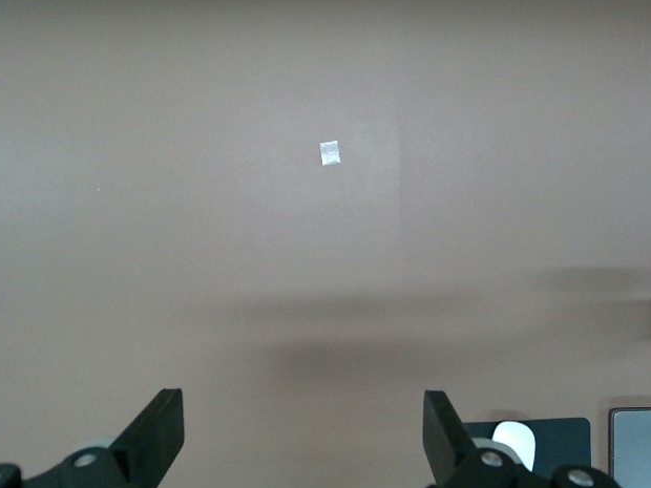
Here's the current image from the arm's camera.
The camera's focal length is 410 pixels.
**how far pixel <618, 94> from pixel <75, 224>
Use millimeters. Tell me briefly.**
My estimate is 747mm.

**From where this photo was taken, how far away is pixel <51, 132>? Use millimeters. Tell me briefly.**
Roughly 560mm.

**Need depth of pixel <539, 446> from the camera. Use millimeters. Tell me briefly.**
Estimated at 549mm.

